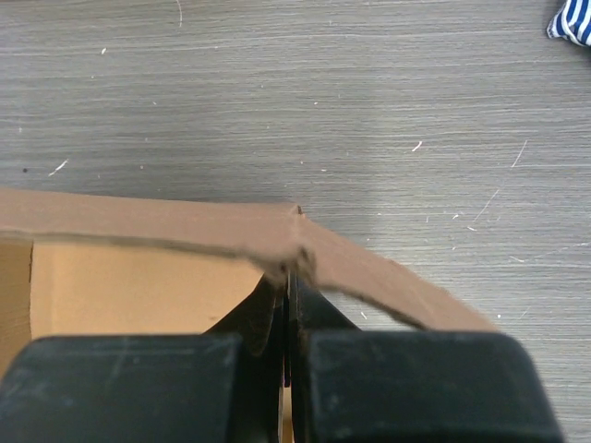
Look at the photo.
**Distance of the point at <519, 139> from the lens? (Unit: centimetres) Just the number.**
32.9

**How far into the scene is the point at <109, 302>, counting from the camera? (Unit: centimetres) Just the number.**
34.0

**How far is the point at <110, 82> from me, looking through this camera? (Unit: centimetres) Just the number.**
35.1

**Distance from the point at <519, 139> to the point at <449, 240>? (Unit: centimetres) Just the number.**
11.3

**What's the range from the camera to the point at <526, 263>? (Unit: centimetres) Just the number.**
32.2

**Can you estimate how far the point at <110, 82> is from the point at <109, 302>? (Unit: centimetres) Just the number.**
21.2

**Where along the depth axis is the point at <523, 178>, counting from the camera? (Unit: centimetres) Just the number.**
32.7

